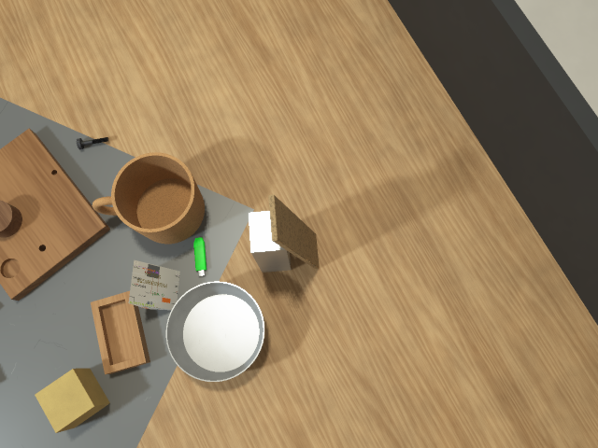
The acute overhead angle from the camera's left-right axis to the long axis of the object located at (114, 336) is 74°.
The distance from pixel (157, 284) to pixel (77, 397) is 5.8 inches.
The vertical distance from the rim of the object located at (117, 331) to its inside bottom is 0.5 inches.
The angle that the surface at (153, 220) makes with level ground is 0°.
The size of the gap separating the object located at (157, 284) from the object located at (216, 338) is 0.6 inches.
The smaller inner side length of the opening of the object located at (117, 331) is 1.3 inches.
